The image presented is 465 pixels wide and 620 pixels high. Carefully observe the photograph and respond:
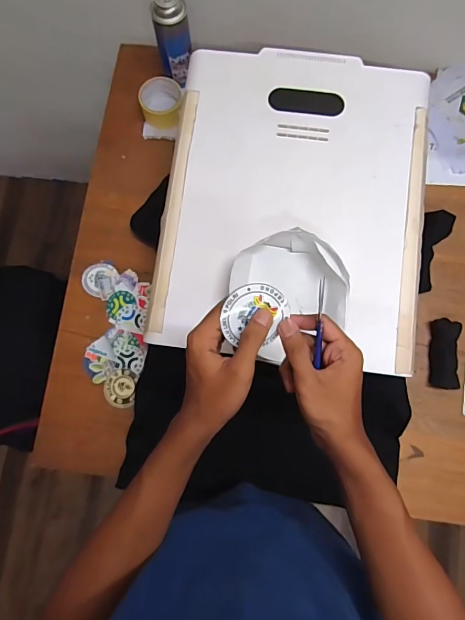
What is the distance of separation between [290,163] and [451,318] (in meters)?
0.426

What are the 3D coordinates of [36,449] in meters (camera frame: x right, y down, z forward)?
(-0.350, 0.250, 0.703)

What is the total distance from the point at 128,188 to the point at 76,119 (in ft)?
4.756

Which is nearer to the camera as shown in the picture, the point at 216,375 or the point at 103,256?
the point at 216,375

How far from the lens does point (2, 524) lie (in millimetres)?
1412

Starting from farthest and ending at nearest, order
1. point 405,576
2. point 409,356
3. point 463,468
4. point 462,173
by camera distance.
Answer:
point 462,173
point 463,468
point 409,356
point 405,576

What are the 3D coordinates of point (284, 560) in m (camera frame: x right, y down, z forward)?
(0.052, 0.253, 0.396)

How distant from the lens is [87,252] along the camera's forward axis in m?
0.773

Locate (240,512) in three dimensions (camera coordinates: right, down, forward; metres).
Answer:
(0.009, 0.243, 0.471)

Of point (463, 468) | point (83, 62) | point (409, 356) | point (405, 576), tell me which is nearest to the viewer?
point (405, 576)

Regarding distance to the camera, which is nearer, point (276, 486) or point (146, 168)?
point (276, 486)

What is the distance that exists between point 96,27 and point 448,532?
2567mm

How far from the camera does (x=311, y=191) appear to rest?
2.082 feet

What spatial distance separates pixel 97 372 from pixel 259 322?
47.0 cm

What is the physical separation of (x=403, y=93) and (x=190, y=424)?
2.028 ft

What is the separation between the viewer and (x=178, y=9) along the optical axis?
0.707 meters

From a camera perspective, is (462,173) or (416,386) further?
(462,173)

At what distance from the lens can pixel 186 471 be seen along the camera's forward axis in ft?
1.253

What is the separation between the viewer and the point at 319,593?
0.363 metres

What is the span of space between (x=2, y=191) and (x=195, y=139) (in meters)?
1.472

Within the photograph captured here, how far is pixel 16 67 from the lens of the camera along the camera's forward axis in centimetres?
175.4

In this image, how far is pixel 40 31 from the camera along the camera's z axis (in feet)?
5.646

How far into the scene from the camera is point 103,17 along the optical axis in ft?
5.972
